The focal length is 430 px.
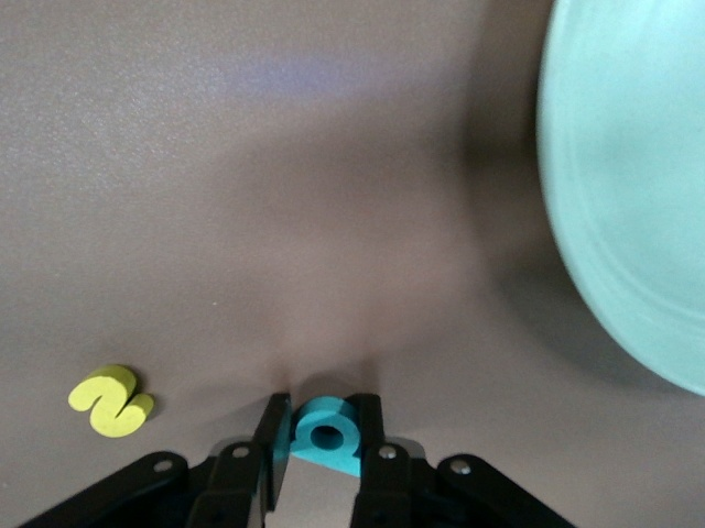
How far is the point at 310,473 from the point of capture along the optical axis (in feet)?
0.54

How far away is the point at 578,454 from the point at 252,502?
0.14m

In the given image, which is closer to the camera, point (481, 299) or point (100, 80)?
point (100, 80)

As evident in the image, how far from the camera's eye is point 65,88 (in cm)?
12.2

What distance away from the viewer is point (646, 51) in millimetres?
123

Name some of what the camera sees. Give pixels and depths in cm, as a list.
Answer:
- green plate [628,198]: 13.4 cm

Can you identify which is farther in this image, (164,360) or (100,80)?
(164,360)

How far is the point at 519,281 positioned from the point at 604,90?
0.206 ft

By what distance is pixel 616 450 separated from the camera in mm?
169

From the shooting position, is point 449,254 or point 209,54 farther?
point 449,254

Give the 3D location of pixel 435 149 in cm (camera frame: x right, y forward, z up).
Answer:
(2.5, 13.1, 3.6)

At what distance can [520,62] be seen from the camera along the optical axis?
0.12 m

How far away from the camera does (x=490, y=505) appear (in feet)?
0.31

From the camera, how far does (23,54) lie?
0.12 meters

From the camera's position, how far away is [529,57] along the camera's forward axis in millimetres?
124

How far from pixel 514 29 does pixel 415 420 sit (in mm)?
135

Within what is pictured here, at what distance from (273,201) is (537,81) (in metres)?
0.09

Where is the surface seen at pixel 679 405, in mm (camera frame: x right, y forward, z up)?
(125, 163, -54)
